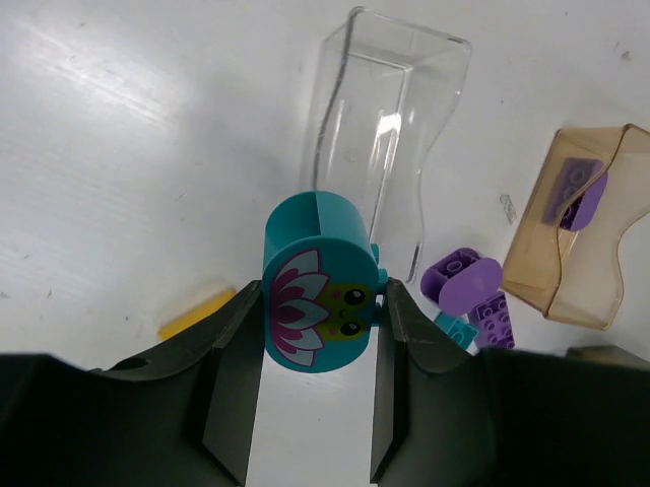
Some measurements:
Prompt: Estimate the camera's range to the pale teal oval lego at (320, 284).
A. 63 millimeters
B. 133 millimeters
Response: B

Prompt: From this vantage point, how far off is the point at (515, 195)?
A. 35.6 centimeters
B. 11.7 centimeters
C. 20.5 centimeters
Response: A

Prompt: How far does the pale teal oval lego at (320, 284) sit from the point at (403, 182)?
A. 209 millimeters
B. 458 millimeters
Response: A

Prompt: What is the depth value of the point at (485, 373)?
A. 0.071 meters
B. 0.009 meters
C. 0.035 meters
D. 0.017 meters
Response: C

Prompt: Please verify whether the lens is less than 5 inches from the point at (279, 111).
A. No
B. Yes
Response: A

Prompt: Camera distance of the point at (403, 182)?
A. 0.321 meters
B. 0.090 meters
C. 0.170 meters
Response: A

